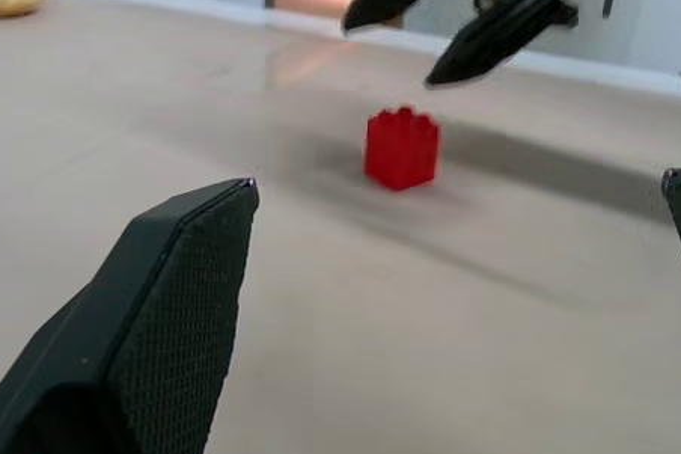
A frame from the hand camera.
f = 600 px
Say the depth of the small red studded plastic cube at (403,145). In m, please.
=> Somewhere near 0.327 m.
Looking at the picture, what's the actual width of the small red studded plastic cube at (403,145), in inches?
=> 1.6 in wide.
